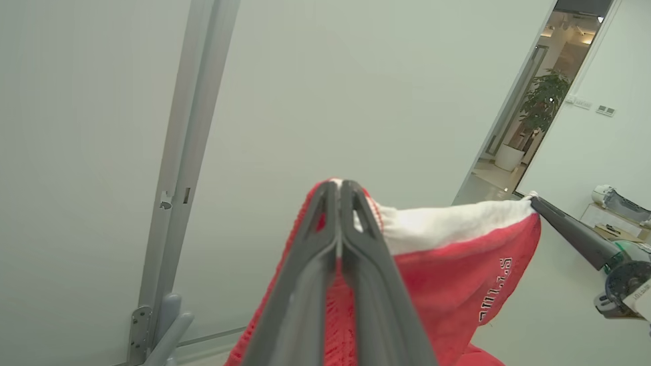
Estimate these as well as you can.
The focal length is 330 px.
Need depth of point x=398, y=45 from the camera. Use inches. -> 29.0 in or so.
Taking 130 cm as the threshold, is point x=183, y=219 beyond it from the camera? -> no
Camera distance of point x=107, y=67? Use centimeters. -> Estimated at 44.8 cm.
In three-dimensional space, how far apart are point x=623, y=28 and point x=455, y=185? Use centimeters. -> Around 331.7 cm.
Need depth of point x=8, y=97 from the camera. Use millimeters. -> Looks like 401 mm.
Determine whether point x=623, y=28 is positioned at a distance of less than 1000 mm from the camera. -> no
